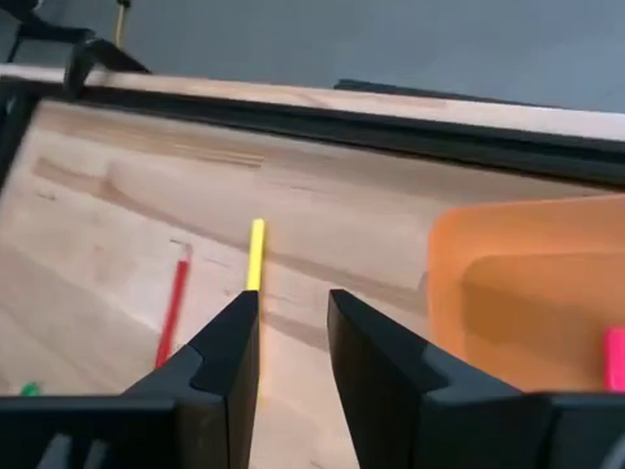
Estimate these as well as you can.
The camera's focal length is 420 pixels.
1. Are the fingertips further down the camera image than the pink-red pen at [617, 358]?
No
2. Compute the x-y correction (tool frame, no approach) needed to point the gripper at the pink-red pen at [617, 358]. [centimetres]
right: 16.5, down: 7.3
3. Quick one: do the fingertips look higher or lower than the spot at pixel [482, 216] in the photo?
Lower
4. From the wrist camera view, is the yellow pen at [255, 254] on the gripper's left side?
Yes
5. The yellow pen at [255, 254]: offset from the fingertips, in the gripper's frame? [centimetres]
left: 1.2, down: 7.2, forward: 20.1
